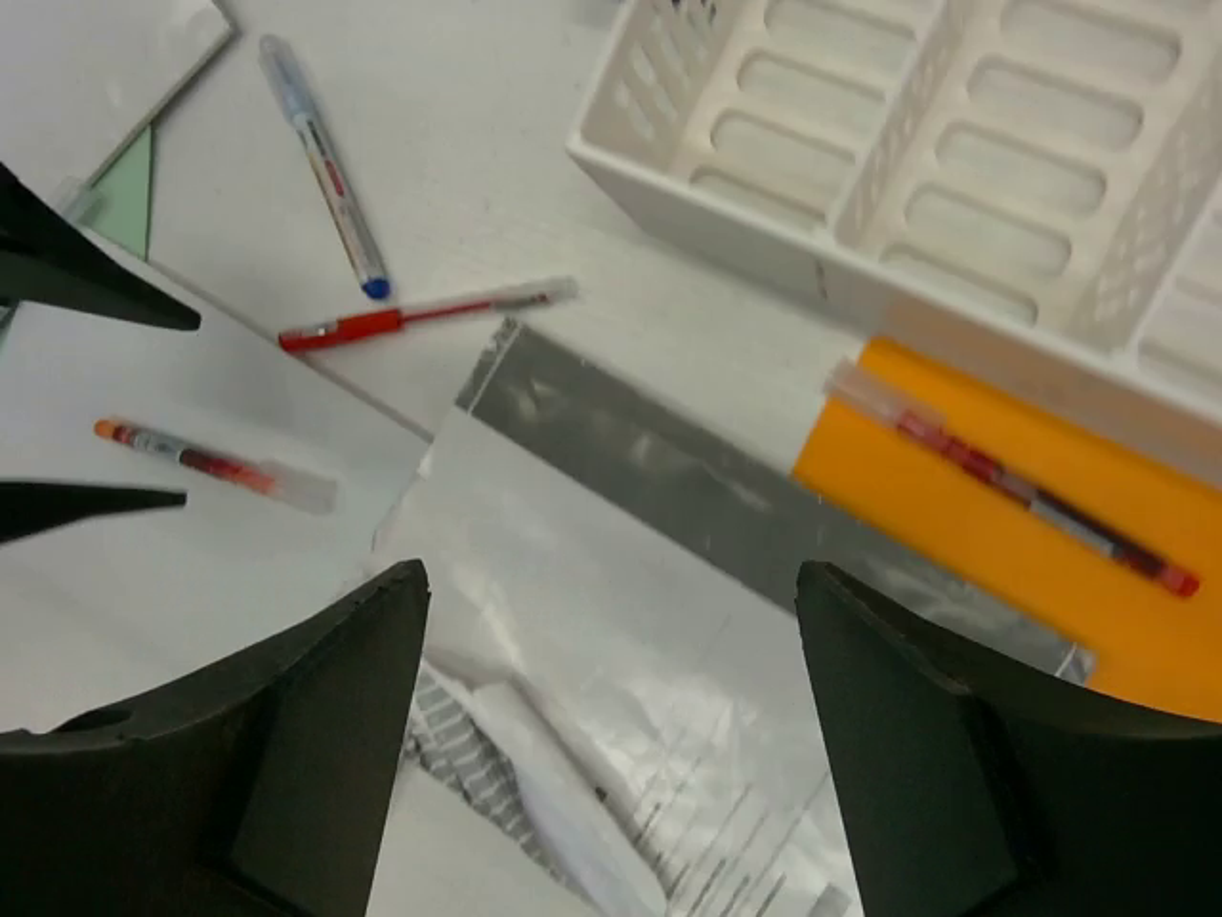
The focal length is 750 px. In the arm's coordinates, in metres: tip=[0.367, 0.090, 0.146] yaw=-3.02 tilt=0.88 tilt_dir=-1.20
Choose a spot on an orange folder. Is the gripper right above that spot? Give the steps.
Orange folder: pixel (1156, 640)
Where the gripper would land: (723, 522)
Gap right in the picture ≈ 0.148 m
Gap up in the picture ≈ -0.039 m
Picture right, in the arm's axes = (cos(yaw), sin(yaw)) = (cos(-3.02), sin(-3.02)) = (-0.993, -0.121)
Picture up, in the arm's axes = (-sin(yaw), cos(yaw)) = (0.121, -0.993)
Move = gap right * picture right + gap up * picture up = 0.148 * (-0.993, -0.121) + (-0.039) * (0.121, -0.993) = (-0.152, 0.021) m
Goal = tip + move = (0.367, 0.090) + (-0.152, 0.021) = (0.215, 0.111) m
Distance to move = sqrt((-0.152)^2 + 0.021^2) = 0.153 m
Lined up (within 0.02 m)? 0.153 >= 0.02, so no
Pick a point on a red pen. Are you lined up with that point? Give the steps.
Red pen: pixel (350, 329)
Where the gripper would land: (723, 522)
Gap right in the picture ≈ -0.167 m
Gap up in the picture ≈ 0.084 m
Picture right, in the arm's axes = (cos(yaw), sin(yaw)) = (cos(-3.02), sin(-3.02)) = (-0.993, -0.121)
Picture up, in the arm's axes = (-sin(yaw), cos(yaw)) = (0.121, -0.993)
Move = gap right * picture right + gap up * picture up = -0.167 * (-0.993, -0.121) + 0.084 * (0.121, -0.993) = (0.176, -0.063) m
Goal = tip + move = (0.367, 0.090) + (0.176, -0.063) = (0.543, 0.027) m
Distance to move = sqrt(0.176^2 + (-0.063)^2) = 0.187 m
Lined up (within 0.02 m)? 0.187 >= 0.02, so no
